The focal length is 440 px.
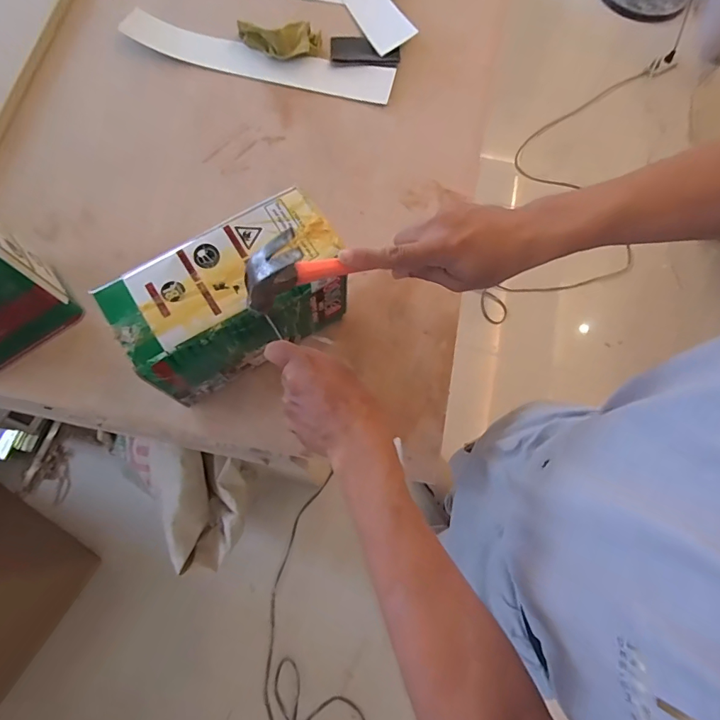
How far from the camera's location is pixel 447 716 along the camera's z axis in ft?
0.84

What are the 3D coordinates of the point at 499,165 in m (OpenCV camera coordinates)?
(0.747, -1.039, 2.323)

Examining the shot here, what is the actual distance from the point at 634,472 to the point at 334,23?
2.717 ft

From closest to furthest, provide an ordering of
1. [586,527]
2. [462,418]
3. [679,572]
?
1. [679,572]
2. [586,527]
3. [462,418]

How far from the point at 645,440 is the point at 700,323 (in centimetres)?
138.3

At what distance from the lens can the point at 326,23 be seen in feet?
2.45

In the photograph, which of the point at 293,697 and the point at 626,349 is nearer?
the point at 293,697

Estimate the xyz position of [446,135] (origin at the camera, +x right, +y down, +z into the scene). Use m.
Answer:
(0.139, -0.360, 0.698)

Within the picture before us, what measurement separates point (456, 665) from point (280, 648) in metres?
1.06

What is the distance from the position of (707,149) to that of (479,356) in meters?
1.11

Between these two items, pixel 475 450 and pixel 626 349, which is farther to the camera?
pixel 626 349

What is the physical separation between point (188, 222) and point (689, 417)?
0.63 metres

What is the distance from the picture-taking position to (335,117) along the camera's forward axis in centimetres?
68.5

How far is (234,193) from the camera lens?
64.4 cm

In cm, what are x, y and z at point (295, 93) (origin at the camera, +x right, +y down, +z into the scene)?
(-10.1, -41.4, 67.8)

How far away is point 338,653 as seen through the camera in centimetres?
111.8

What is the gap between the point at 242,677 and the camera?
1.10 metres

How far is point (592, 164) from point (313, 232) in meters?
1.86

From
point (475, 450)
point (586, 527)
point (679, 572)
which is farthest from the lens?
point (475, 450)

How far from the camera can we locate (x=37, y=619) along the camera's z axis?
1027 millimetres

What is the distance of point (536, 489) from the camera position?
1.220 feet

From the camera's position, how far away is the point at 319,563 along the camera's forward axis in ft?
3.85
